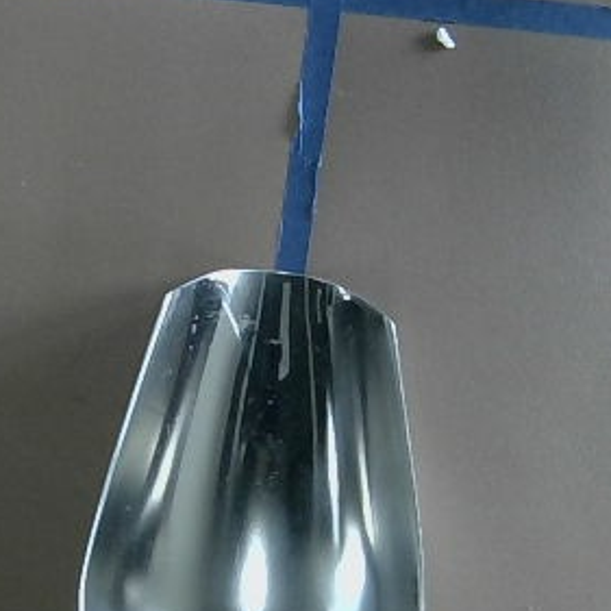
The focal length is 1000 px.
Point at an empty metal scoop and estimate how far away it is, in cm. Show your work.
Location: (255, 535)
Opposite edges: (81, 576), (420, 576)
Apparent span = 420 - 81 = 339 px
Physical span: about 9.8 cm
Distance from the camera = focal length * physical span / apparent span = 1000 * 9.8 / 339 = 28.9 cm
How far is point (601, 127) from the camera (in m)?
0.31
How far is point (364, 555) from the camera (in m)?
0.29
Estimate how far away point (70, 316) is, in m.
0.33
